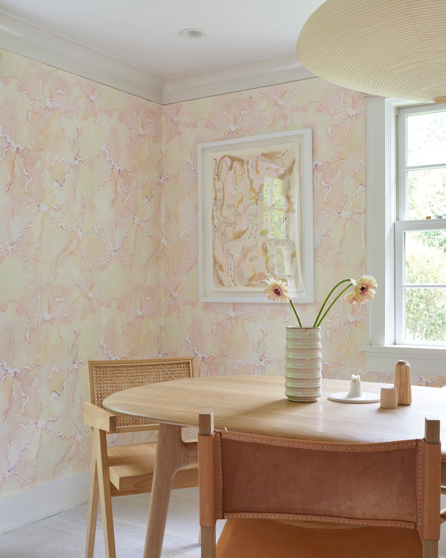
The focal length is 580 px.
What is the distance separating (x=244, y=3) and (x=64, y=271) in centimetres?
167

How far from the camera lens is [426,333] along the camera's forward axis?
3148 millimetres

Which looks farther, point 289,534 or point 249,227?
point 249,227

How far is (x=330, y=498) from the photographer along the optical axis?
117 cm

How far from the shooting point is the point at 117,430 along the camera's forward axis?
249 cm

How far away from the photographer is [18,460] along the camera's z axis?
9.62ft

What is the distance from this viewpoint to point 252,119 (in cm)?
357

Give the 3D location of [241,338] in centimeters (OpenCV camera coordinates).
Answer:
(11, 37, 360)

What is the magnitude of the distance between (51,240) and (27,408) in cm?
90

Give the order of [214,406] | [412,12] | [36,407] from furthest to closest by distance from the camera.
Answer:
1. [36,407]
2. [214,406]
3. [412,12]

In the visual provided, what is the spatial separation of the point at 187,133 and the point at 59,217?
112 cm

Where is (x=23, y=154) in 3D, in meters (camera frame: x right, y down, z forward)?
(-1.03, -0.64, 2.99)

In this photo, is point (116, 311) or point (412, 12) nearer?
point (412, 12)

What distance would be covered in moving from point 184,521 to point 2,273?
1570 mm

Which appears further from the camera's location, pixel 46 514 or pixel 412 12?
pixel 46 514

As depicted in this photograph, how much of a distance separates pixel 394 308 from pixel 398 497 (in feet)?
7.19

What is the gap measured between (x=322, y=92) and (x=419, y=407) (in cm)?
207

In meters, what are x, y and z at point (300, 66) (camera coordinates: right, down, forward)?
(0.45, -1.24, 3.38)

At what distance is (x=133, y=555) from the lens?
8.53ft

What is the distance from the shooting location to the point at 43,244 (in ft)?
10.1

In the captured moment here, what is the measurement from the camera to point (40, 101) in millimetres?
3088

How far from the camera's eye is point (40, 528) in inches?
114

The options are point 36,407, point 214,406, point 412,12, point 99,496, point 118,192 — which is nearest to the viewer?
point 412,12
